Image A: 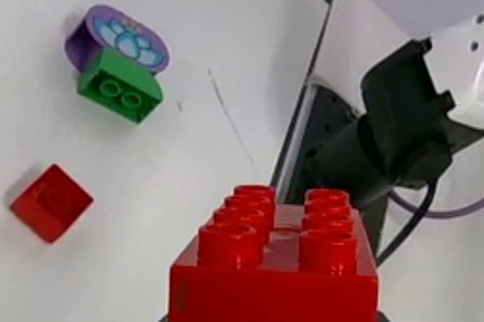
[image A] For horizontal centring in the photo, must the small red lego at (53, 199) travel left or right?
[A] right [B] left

A

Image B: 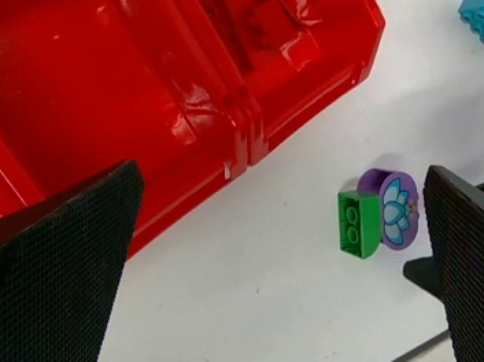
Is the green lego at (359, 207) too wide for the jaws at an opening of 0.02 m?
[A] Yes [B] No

A

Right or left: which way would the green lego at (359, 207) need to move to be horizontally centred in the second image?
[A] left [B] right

A

